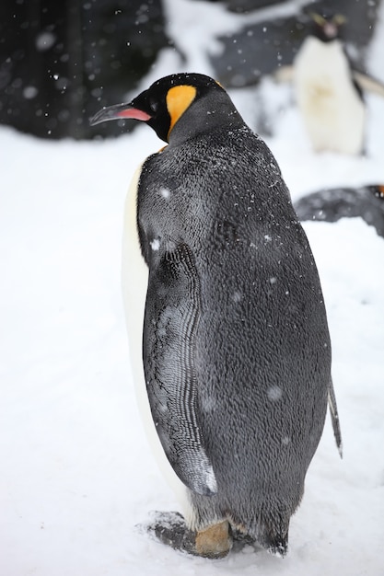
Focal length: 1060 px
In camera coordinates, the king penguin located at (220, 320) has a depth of 5.5 ft.
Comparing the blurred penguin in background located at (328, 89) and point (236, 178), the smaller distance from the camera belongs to point (236, 178).
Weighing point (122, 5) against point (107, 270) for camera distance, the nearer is point (107, 270).
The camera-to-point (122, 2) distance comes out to 13.0 ft.
